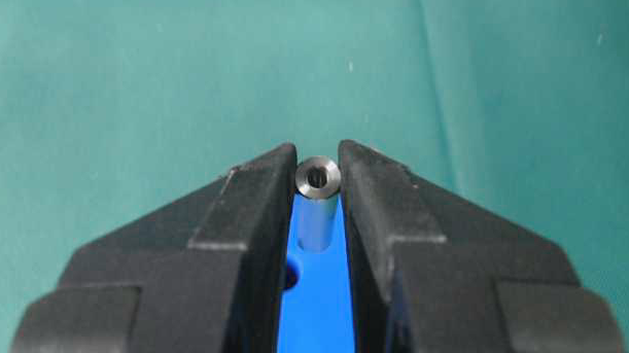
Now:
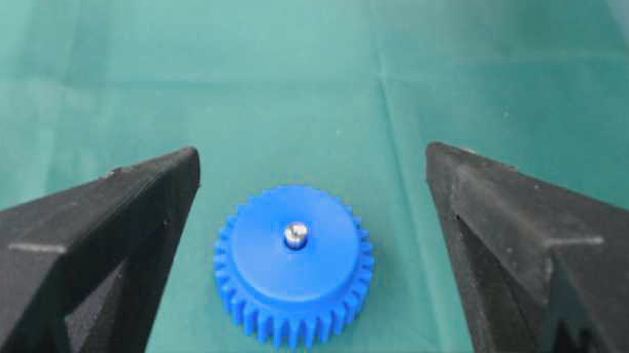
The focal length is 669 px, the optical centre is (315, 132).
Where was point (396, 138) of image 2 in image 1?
[438, 79]
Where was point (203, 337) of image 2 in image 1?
out of view
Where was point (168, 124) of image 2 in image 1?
[98, 51]
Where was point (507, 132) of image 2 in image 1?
[598, 71]
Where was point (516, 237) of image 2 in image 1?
on the gripper
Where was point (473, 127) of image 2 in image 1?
[549, 62]
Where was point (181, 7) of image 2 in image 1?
out of view
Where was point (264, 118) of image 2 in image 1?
[242, 45]
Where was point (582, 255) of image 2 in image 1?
on the gripper
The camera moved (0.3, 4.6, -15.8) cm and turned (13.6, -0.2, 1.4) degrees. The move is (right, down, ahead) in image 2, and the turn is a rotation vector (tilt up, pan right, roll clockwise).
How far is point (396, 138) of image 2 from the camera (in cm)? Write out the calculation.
In image 1: (438, 79)
Lens distortion: small
Corrected for the turn = (438, 79) rotated by (-13.6, 0.2, -1.4) degrees = (442, 236)
Disparity in y = 236 - 138 = 98 px
Pixels from centre = 236 - 132 = 104 px
Depth = (focal length · move down - pixels from centre · move ahead) / disparity = (669 · 4.6 - 104 · (-15.8)) / 98 = (3077.4 - (-1643.2)) / 98 = 4720.6 / 98 = 48.2 cm
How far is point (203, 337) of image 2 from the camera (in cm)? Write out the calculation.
In image 1: out of view, so can't triangulate
Depth ≈ 38.2 cm
